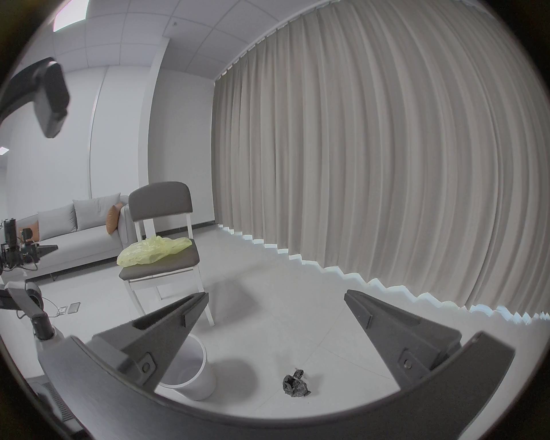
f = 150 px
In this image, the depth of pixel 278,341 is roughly 62.9 cm.
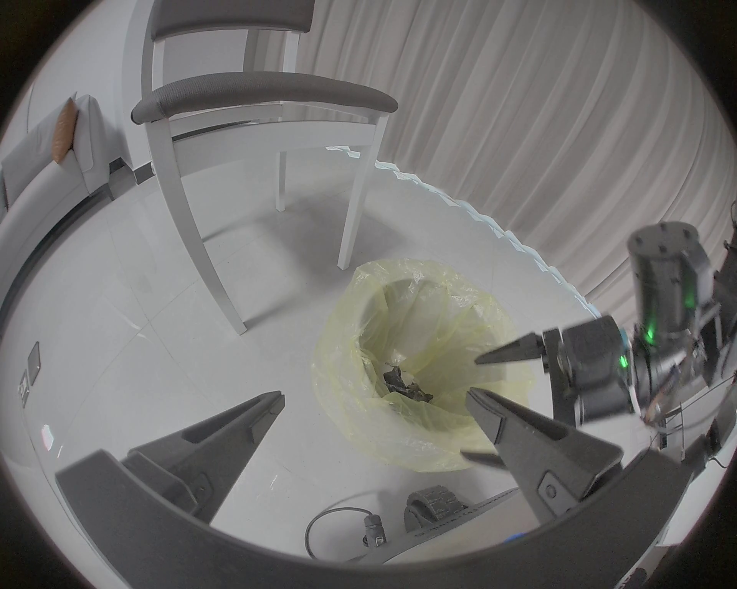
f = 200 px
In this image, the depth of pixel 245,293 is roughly 46.5 cm.
